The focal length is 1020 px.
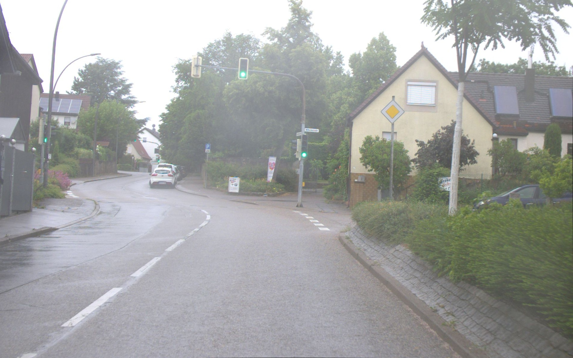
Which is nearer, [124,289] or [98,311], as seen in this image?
[98,311]

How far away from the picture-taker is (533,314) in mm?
8103

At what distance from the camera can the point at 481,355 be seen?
25.7 ft

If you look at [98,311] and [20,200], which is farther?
[20,200]

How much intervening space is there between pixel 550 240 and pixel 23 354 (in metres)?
4.30

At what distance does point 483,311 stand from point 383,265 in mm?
5588

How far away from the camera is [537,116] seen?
54.3 metres

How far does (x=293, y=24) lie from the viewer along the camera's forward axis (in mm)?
67524

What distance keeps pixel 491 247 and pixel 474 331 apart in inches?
35.6

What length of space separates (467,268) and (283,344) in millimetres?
2547

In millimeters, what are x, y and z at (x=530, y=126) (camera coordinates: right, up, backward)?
(12786, 2528, -53109)

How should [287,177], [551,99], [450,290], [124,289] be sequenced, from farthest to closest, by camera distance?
[287,177], [551,99], [124,289], [450,290]

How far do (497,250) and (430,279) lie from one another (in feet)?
11.1

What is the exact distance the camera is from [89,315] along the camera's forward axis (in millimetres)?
10278

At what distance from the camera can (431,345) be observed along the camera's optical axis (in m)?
8.59

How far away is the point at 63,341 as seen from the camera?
346 inches

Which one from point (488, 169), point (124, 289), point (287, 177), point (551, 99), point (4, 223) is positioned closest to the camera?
point (124, 289)

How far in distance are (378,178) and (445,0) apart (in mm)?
34316

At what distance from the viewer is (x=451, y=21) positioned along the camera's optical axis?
1576 cm

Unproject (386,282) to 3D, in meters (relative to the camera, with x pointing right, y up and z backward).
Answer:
(1.33, -1.40, -13.38)

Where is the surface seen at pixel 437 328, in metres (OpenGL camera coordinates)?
(1.43, -1.42, -9.57)

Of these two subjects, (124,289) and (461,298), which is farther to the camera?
(124,289)

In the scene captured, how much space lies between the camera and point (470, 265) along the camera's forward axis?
1008 cm
